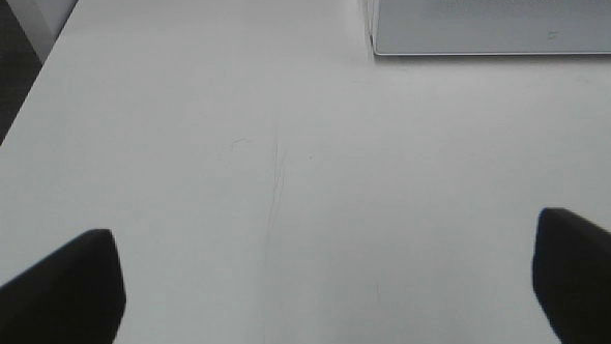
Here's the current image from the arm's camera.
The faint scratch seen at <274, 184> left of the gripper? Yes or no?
yes
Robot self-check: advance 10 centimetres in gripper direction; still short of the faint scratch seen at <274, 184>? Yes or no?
yes
